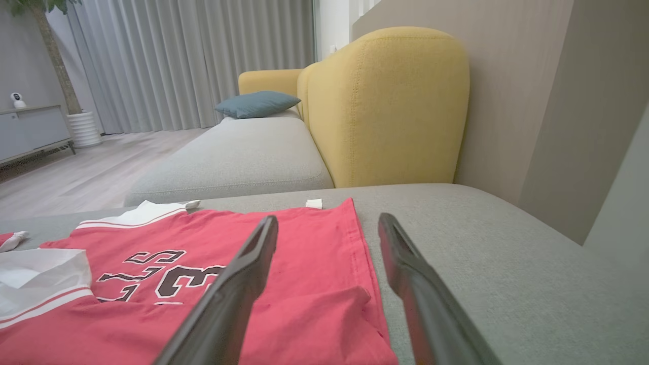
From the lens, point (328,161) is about 0.808 m away.
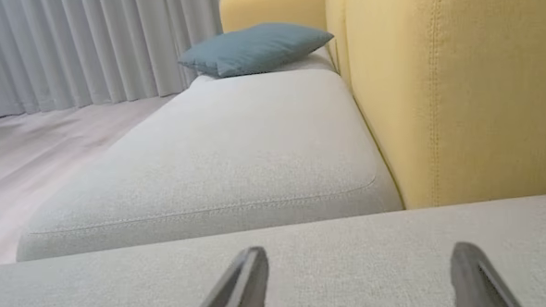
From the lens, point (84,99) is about 4.017 m away.
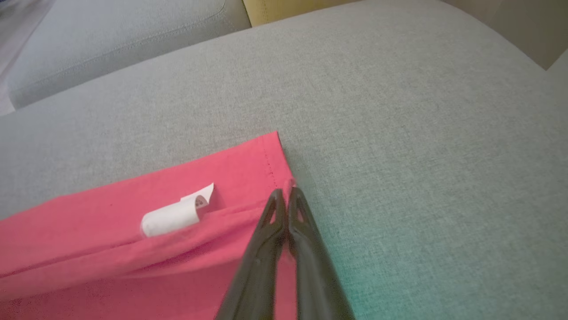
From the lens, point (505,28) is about 0.306 m away.
